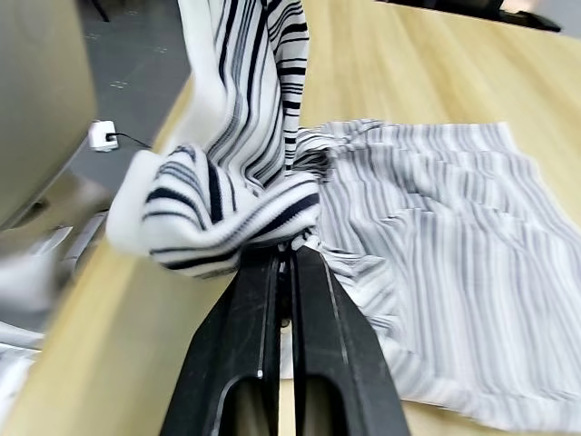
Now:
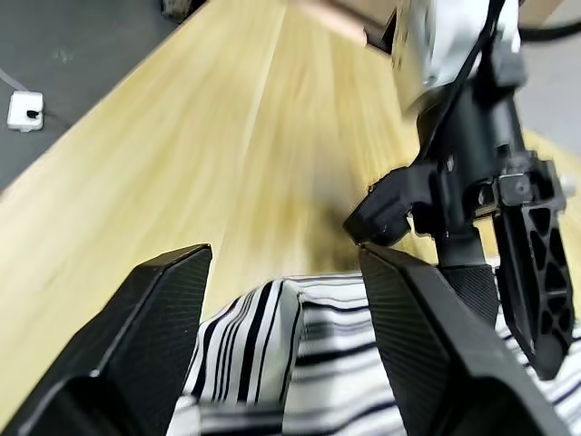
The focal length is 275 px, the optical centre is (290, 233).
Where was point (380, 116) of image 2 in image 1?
[373, 61]
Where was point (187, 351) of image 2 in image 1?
on the gripper
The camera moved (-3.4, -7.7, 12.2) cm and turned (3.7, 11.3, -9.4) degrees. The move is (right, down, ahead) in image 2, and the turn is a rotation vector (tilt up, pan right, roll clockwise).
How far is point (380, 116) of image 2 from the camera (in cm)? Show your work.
In image 1: (373, 61)
Lens distortion: small
With the camera's turn undone = (373, 61) rotated by (-3.7, -11.3, 9.4) degrees = (338, 102)
Disparity in x = 338 - 380 = -42 px
Pixels from centre = 338 - 290 = 48 px
Depth = (focal length × move right - pixels from centre × move ahead) / disparity = (275 × (-3.4) - 48 × 12.2) / (-42) = (-935 - 585.6) / (-42) = -1520.6 / (-42) = 36.2 cm
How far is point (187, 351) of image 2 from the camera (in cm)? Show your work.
In image 1: it moves with the camera, so can't triangulate
Estimated depth ≈ 8.2 cm
